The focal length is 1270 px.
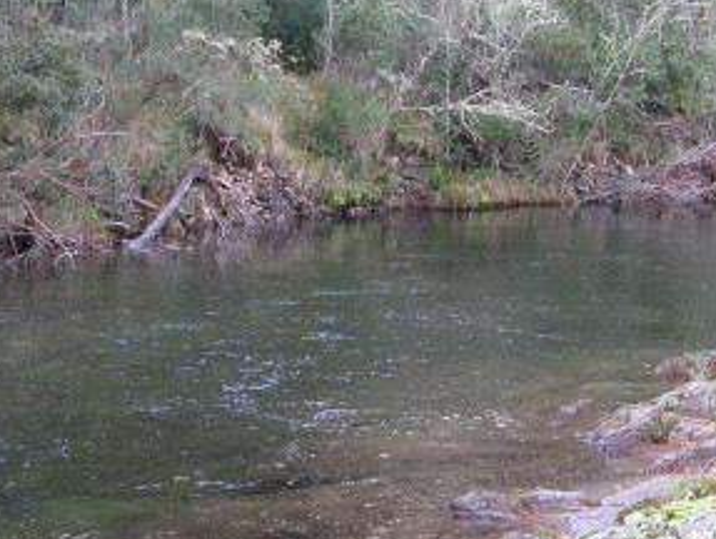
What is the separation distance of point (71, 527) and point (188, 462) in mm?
1455

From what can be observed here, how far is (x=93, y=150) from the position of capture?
67.5 feet

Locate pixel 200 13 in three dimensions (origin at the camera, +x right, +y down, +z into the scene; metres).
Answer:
(-2.90, -4.79, 24.29)

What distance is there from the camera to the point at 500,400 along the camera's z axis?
35.8 feet

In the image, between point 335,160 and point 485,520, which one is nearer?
point 485,520

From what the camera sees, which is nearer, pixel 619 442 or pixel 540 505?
pixel 540 505

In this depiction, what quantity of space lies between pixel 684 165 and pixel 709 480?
77.0ft

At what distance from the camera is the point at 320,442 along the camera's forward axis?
31.8 ft

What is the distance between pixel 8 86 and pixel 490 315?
27.1 feet

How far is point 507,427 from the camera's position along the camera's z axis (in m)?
10.0

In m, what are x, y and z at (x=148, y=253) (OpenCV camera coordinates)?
(-3.18, -0.25, 19.94)

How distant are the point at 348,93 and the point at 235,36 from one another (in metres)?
2.48

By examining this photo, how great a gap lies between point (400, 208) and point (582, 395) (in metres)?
15.1

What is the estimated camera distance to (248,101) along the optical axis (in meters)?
23.8

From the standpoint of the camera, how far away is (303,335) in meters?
13.7

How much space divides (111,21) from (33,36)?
182 inches

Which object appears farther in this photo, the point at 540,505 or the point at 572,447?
the point at 572,447

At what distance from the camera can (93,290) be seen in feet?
54.3

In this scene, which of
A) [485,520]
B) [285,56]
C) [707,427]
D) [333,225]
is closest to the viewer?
[485,520]

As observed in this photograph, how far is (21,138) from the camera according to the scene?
66.6 feet

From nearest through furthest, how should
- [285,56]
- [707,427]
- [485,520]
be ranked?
[485,520]
[707,427]
[285,56]

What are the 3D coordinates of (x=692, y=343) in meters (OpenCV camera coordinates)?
(3.61, 0.80, 13.42)

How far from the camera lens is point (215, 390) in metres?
11.4
